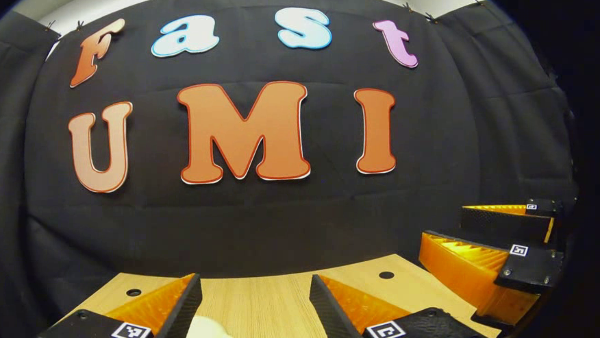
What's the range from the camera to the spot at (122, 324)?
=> roughly 4.5 cm
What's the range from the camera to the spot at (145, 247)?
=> roughly 53.9 cm
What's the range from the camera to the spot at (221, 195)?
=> roughly 58.1 cm
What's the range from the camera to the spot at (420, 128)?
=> roughly 71.9 cm
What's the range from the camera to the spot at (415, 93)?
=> roughly 72.2 cm
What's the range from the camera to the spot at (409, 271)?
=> roughly 59.7 cm
